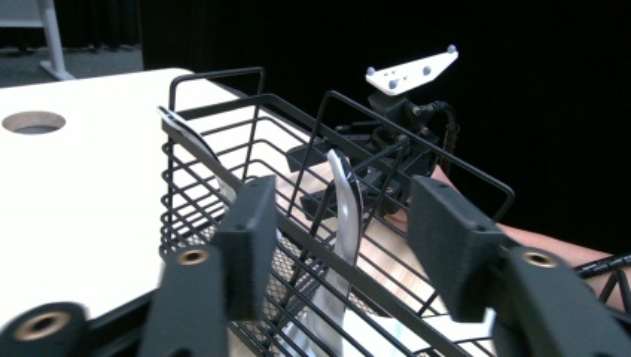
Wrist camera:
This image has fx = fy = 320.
Which one is closer up, the spot at (x=371, y=290) or the spot at (x=243, y=15)?
the spot at (x=371, y=290)
For this image, determine the depth of the spot at (x=366, y=125).
33.3 centimetres
Give an estimate of the distance between the spot at (x=243, y=15) and the spot at (x=201, y=37).
22.4 centimetres
How big is the depth gap between the spot at (x=201, y=37) and the spot at (x=476, y=61)?
55.7 centimetres
Would you say the spot at (x=283, y=146) is behind the spot at (x=609, y=155), depth-wise, from the camera's view?
no
